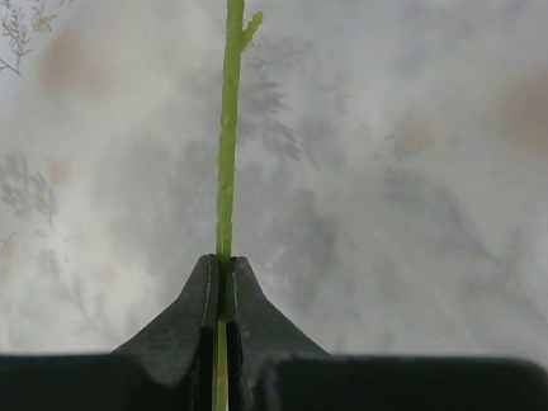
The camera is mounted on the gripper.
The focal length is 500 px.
Which lies at the greater depth: point (466, 26) or point (179, 268)?
Answer:
point (179, 268)
I'd like the distance from the camera to point (473, 145). (Unit: cm)
Answer:
roughly 21.3 cm
I'd like the distance from the camera to point (490, 185). (Unit: cm)
Answer:
roughly 20.9 cm
What's the depth of point (58, 254) in this frame (cm)?
Answer:
roughly 29.6 cm
